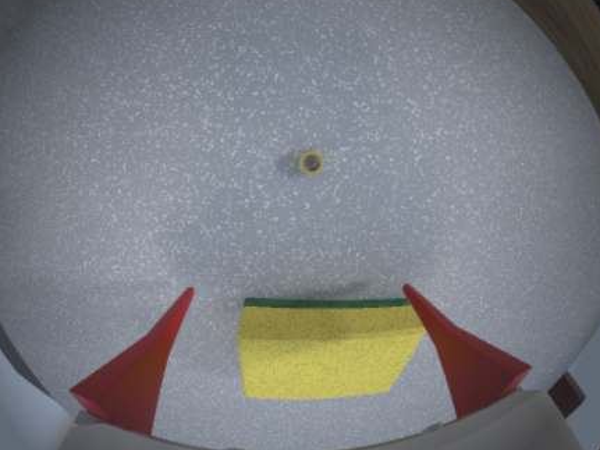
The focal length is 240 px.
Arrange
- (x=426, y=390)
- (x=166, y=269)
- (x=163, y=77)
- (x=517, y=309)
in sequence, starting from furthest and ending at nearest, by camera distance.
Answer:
1. (x=426, y=390)
2. (x=517, y=309)
3. (x=166, y=269)
4. (x=163, y=77)

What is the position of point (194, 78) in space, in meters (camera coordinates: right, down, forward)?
(-0.042, -0.060, 0.079)

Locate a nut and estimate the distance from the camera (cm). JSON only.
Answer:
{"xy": [316, 167], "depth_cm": 9.6}

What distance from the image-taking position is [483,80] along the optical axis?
3.35 inches

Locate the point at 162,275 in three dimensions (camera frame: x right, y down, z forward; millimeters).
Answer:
(-72, 27, 111)

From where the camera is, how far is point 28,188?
0.082 meters

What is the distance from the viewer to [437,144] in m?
0.097

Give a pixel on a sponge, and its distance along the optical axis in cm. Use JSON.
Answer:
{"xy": [325, 346], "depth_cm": 10.0}

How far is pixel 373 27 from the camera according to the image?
0.076m

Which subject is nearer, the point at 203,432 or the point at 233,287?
the point at 233,287

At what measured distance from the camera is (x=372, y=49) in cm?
8.0

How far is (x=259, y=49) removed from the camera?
7.8 centimetres

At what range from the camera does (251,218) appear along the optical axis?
10.4 centimetres

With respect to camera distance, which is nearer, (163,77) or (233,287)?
(163,77)

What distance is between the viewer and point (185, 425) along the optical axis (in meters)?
0.189

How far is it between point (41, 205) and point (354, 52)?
0.635ft

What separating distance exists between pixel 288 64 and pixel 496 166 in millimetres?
120

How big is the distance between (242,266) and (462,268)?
12.9 centimetres

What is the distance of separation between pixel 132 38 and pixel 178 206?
0.086 metres
